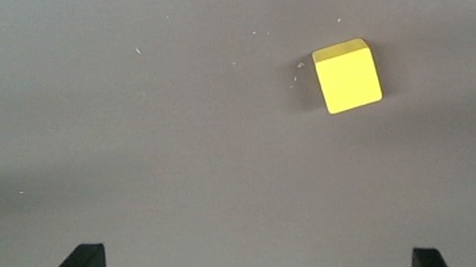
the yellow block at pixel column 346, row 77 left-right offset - 5.5 cm right
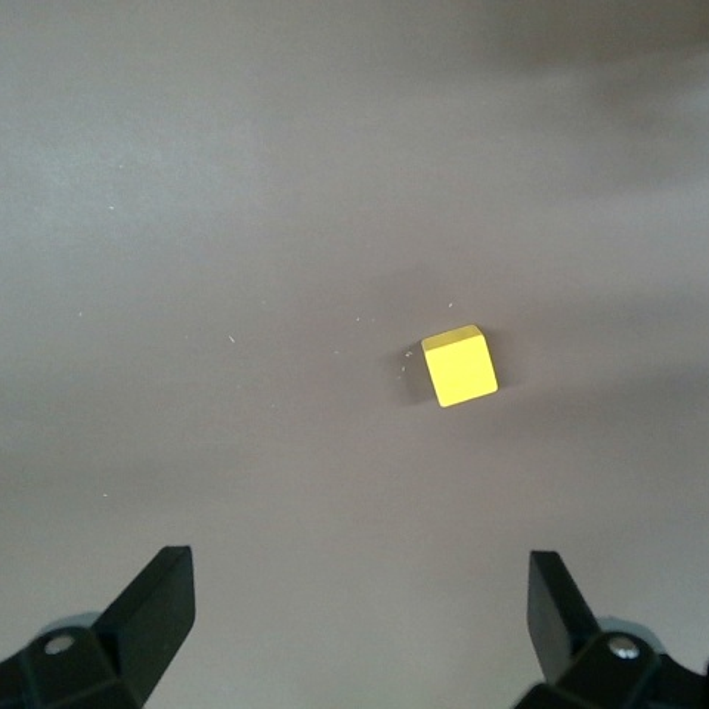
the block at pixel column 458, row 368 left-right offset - 5.7 cm right
